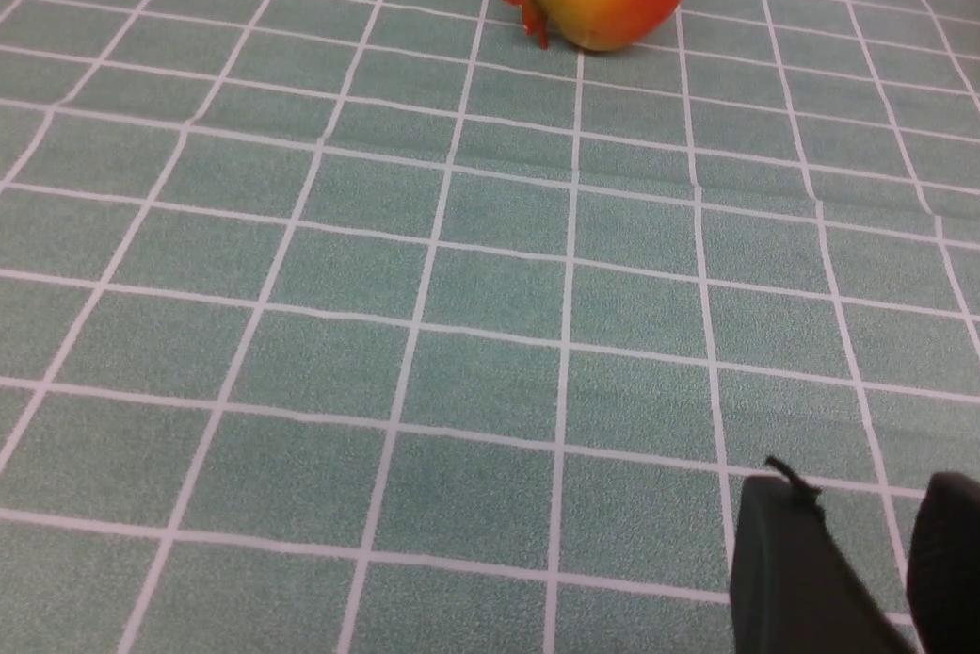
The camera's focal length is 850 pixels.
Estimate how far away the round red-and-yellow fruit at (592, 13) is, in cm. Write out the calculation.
True span ≈ 7.0 cm
Endpoints: (521, 13), (672, 13)
Apparent span = 672 − 521 = 151 px
Distance = focal length × true span / apparent span = 850 × 7.0 / 151 = 39.4 cm
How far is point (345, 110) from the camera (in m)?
0.35
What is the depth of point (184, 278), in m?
0.27
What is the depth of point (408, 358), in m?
0.26
